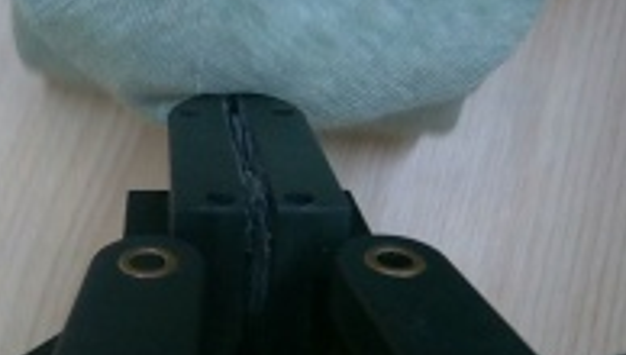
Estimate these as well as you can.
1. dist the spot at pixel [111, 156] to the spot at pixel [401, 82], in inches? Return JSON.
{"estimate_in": 2.6}
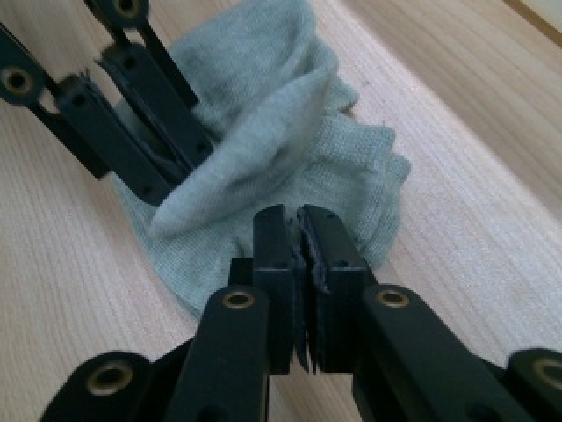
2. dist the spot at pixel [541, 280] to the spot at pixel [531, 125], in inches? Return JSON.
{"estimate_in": 1.9}
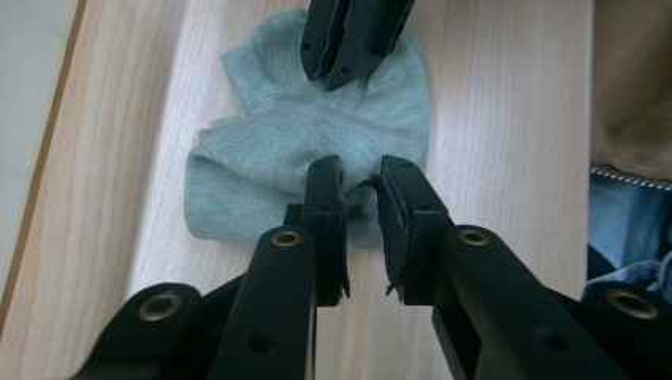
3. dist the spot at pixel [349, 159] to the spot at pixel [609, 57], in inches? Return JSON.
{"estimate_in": 6.5}
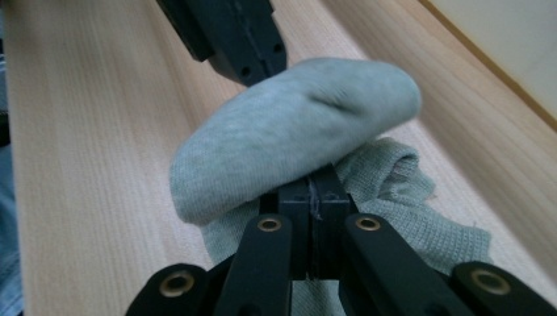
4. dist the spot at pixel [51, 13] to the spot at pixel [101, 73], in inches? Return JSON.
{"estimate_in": 2.6}
